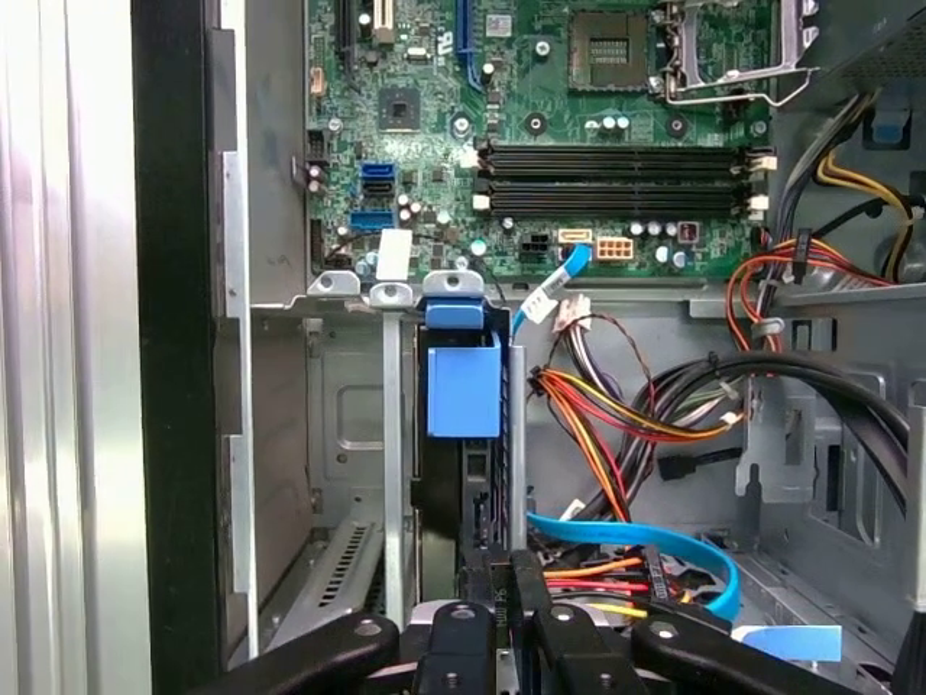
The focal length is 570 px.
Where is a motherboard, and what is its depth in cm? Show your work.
Location: (507, 131)
Edges: (307, 140), (767, 140)
Apparent size = 767 - 307 = 460 px
True size ≈ 24.4 cm
Distance from the camera = focal length * true size / apparent size = 570 * 24.4 / 460 = 30.2 cm
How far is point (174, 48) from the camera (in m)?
0.14
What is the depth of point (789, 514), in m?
0.29
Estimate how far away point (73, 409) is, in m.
0.33
